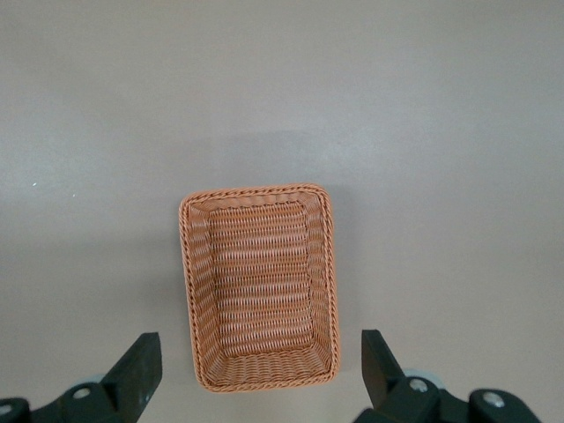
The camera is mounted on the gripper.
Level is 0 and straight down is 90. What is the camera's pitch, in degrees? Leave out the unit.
85
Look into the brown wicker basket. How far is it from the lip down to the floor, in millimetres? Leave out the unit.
56
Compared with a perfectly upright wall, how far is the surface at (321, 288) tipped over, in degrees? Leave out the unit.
27
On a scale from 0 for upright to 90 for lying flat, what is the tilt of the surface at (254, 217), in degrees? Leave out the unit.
89
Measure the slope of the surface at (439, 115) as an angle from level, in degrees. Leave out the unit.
0
